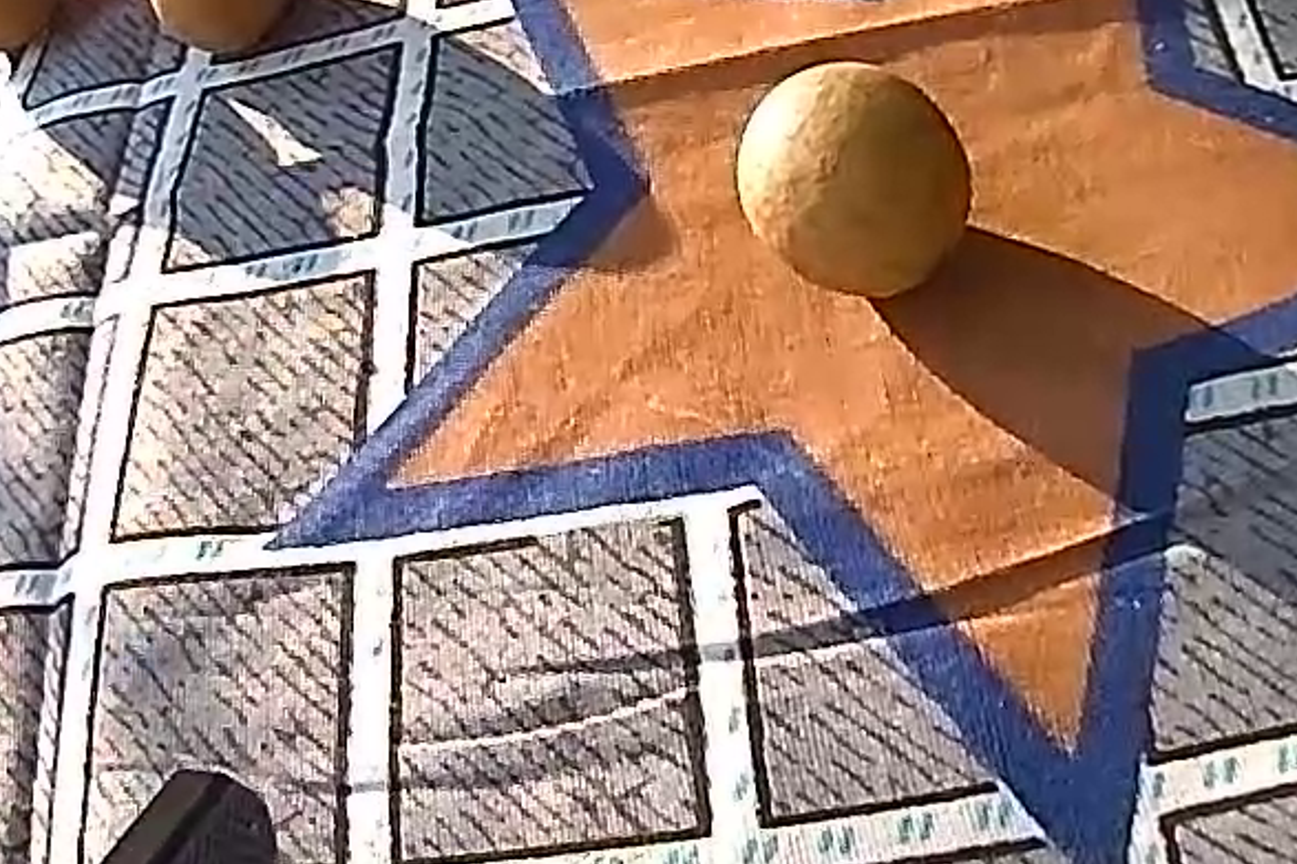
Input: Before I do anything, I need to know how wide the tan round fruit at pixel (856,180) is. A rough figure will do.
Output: ~3 cm.
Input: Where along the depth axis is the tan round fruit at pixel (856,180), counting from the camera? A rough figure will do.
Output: ~15 cm.
